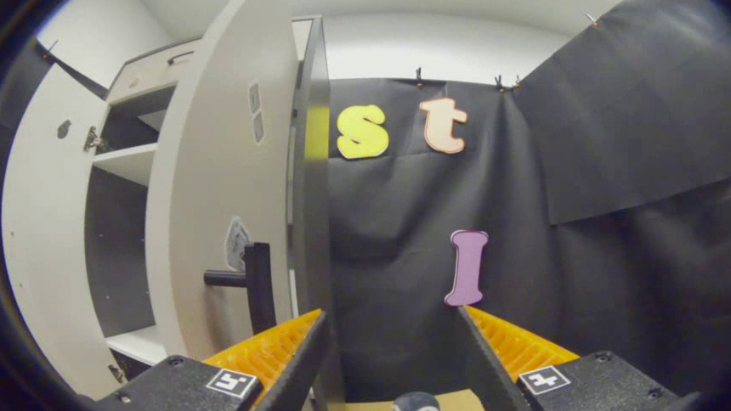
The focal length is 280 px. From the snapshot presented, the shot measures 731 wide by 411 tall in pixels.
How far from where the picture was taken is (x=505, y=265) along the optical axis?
828mm

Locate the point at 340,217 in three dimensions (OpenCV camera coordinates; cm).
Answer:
(-8.1, 4.5, 87.5)

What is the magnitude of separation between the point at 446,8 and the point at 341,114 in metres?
0.984

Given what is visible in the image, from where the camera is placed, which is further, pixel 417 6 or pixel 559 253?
pixel 417 6

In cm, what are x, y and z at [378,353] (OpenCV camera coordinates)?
(3.7, 58.4, 81.5)

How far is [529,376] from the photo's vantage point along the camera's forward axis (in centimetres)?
6.2

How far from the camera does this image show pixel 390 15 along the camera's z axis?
1.115m

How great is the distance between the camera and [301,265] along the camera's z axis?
34.2cm

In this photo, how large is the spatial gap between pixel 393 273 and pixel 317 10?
1519mm

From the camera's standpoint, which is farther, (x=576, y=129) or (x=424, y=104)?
(x=424, y=104)

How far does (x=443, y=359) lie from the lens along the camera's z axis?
2.618ft

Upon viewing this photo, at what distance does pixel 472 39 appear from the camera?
1070 millimetres

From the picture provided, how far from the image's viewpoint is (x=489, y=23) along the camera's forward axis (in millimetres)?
1080

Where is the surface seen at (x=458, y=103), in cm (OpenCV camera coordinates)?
(37.0, -47.2, 98.1)

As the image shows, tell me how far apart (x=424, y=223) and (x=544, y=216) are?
1.458ft

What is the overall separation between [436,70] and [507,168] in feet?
1.939

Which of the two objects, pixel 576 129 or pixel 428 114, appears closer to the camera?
pixel 576 129

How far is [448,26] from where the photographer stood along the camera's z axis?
1.094 m

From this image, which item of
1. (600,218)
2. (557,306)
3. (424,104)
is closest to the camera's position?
(600,218)

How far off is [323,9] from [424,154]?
3.654ft

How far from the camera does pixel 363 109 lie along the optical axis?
0.966 meters

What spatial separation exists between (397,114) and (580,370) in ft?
3.403

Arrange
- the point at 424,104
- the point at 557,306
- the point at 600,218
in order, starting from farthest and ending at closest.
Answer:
the point at 424,104, the point at 557,306, the point at 600,218
